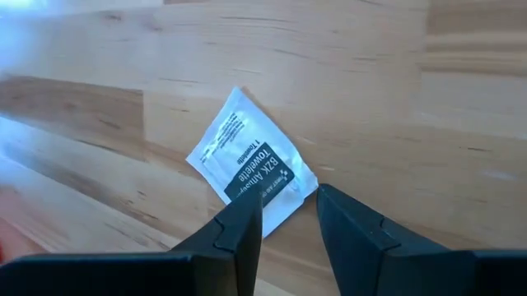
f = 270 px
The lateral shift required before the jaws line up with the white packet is 2.1 centimeters to the left.
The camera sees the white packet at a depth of 11.7 centimeters.
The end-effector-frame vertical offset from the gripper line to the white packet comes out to 1.2 centimeters up.
